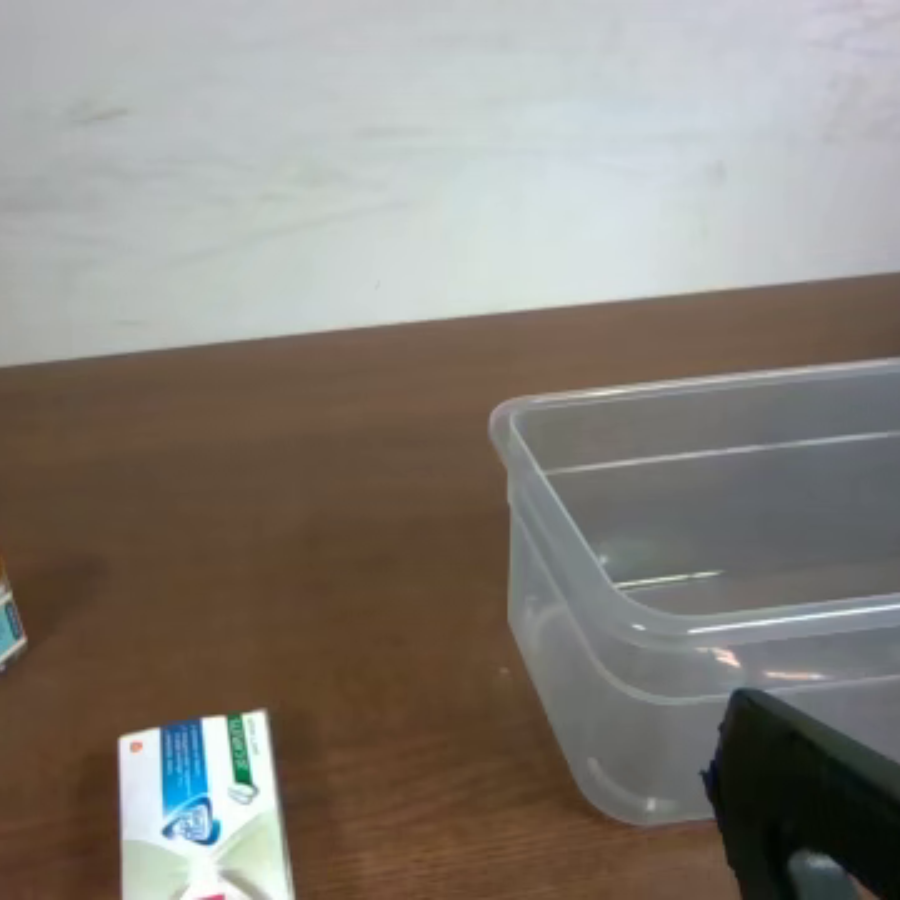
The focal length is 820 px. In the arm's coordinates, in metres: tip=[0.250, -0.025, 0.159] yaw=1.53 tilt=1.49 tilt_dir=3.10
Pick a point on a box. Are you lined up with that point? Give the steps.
Box: pixel (203, 811)
Spot straight below the gripper: below the image
Offset right in the image ≈ -0.045 m
Offset up in the image ≈ 0.092 m
Image right, in the arm's axes = (cos(yaw), sin(yaw)) = (cos(1.53), sin(1.53)) = (0.041, 0.999)
Image up, in the arm's axes = (-sin(yaw), cos(yaw)) = (-0.999, 0.041)
Move = offset right * image right + offset up * image up = -0.045 * (0.041, 0.999) + 0.092 * (-0.999, 0.041) = (-0.094, -0.041) m
Target = tip + move = (0.250, -0.025) + (-0.094, -0.041) = (0.156, -0.066) m
Distance to move = sqrt((-0.094)^2 + (-0.041)^2) = 0.103 m
Lined up (within 0.02 m)? 0.103 >= 0.02, so no
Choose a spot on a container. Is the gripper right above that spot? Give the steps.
Container: pixel (791, 528)
Spot straight below the gripper: below the image
Offset right in the image ≈ 0.189 m
Offset up in the image ≈ 0.213 m
Image right, in the arm's axes = (cos(yaw), sin(yaw)) = (cos(1.53), sin(1.53)) = (0.041, 0.999)
Image up, in the arm's axes = (-sin(yaw), cos(yaw)) = (-0.999, 0.041)
Move = offset right * image right + offset up * image up = 0.189 * (0.041, 0.999) + 0.213 * (-0.999, 0.041) = (-0.205, 0.198) m
Target = tip + move = (0.250, -0.025) + (-0.205, 0.198) = (0.045, 0.173) m
Distance to move = sqrt((-0.205)^2 + 0.198^2) = 0.285 m
Lined up (within 0.02 m)? 0.285 >= 0.02, so no
